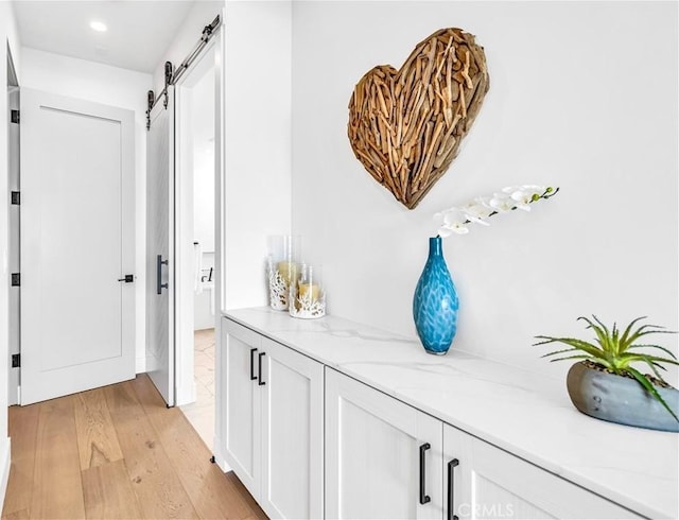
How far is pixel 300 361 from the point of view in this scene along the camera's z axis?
54.2 inches

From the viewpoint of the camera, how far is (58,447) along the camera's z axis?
89.8 inches

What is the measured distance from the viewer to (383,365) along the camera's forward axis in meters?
1.19

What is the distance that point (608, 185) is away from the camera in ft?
3.16

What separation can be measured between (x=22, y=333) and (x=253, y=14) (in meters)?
2.59

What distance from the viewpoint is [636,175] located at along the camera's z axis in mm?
917

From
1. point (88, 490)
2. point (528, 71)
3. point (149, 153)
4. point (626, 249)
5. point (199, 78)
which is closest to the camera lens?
point (626, 249)

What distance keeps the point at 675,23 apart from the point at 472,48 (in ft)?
1.67

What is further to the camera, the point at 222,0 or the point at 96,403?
the point at 96,403

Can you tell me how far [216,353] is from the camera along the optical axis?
210 cm

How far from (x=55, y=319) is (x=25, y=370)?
0.38 metres

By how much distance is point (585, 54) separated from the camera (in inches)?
39.6

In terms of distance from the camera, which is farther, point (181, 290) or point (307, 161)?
point (181, 290)

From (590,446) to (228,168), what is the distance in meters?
1.78

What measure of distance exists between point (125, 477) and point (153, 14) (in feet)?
8.75

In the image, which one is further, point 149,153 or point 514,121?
point 149,153

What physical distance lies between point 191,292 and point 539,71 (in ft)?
8.09

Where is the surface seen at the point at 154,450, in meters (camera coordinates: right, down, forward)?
(-1.01, 1.04, 2.24)

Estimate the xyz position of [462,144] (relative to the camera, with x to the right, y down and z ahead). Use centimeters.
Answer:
(39, -37, 130)

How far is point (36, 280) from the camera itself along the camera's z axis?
2.87 metres

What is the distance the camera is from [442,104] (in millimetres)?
1304

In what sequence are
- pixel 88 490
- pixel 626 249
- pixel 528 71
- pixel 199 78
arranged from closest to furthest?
1. pixel 626 249
2. pixel 528 71
3. pixel 88 490
4. pixel 199 78

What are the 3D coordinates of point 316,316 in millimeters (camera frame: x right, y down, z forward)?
(-103, 255, 1841)
